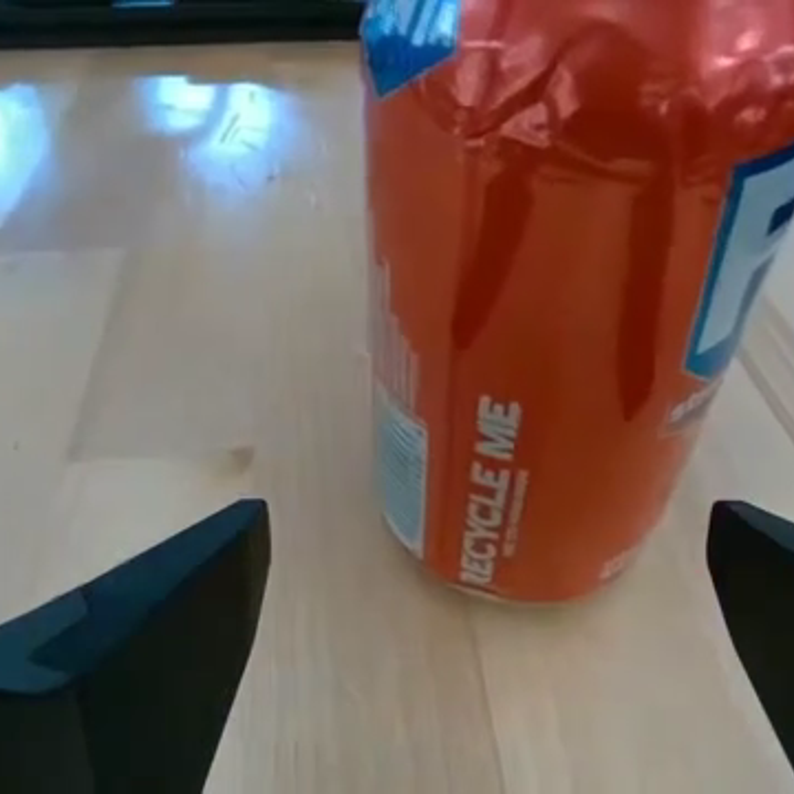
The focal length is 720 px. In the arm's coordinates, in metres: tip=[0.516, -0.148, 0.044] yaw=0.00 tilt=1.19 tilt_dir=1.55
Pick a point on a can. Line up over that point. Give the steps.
Can: pixel (589, 290)
Going straight down, the gripper lands at: (462, 677)
Error right in the image ≈ 0.010 m
Error up in the image ≈ 0.008 m
Image right, in the arm's axes = (cos(yaw), sin(yaw)) = (cos(0.00), sin(0.00)) = (1.000, 0.000)
Image up, in the arm's axes = (-sin(yaw), cos(yaw)) = (0.000, 1.000)
Move = error right * image right + error up * image up = 0.010 * (1.000, 0.000) + 0.008 * (0.000, 1.000) = (0.010, 0.008) m
New position = tip + move = (0.516, -0.148) + (0.010, 0.008) = (0.526, -0.140) m
Length of the move = sqrt(0.010^2 + 0.008^2) = 0.013 m
Lined up before the move (within 0.02 m)? 0.013 < 0.02, so yes
